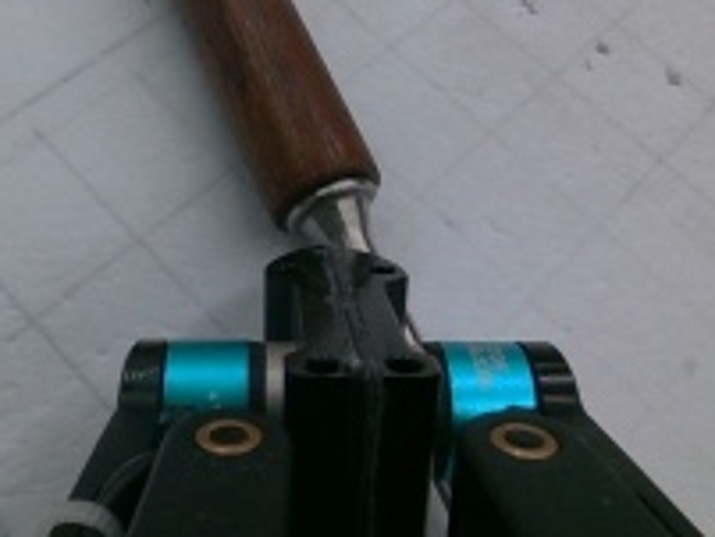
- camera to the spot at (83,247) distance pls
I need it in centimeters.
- Approx. 11.1 cm.
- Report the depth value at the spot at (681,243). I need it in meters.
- Approx. 0.136 m.
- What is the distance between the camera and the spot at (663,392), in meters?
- Approx. 0.123 m.
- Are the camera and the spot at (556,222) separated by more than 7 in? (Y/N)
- N.
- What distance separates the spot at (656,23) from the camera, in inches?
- Approx. 6.2 in.
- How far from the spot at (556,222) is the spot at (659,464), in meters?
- Approx. 0.040 m.
